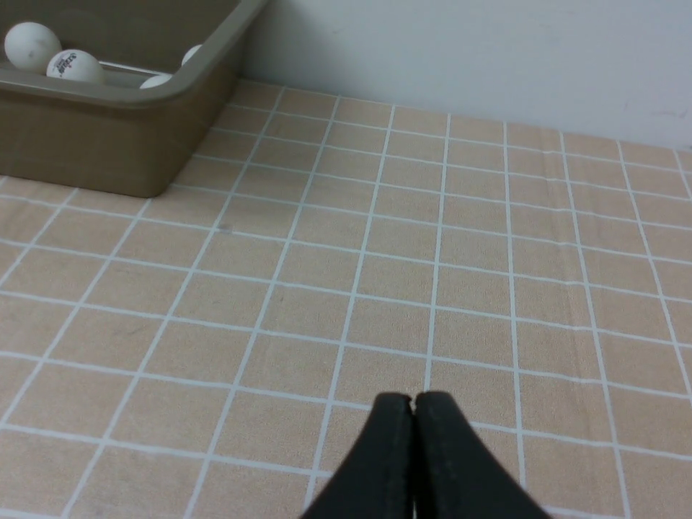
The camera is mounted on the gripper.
**Give the depth of the point at (564, 107) relative to the camera. Tell me briefly.**
Looks like 0.541 m.

**Give the depth of the point at (262, 90) relative to the camera. Tell me briefly.**
Looks like 0.566 m.

**Give the depth of the point at (139, 174) relative to the camera. Tell me briefly.**
Looks like 0.417 m.

**Give the depth of the point at (171, 316) relative to the camera. Tell me briefly.**
Looks like 0.362 m.

**Give the depth of the point at (300, 101) relative to the camera. Tell me briefly.**
Looks like 0.557 m.

**Give the depth of the point at (520, 348) relative to the camera. Tell me briefly.**
Looks like 0.357 m.

**Could you tell me how far apart the point at (171, 316) and the point at (300, 101) really are? Tell me briefly.**
Roughly 0.261 m.

**How far does the camera sit from the point at (248, 358)? Tell me briefly.**
Its depth is about 0.342 m.

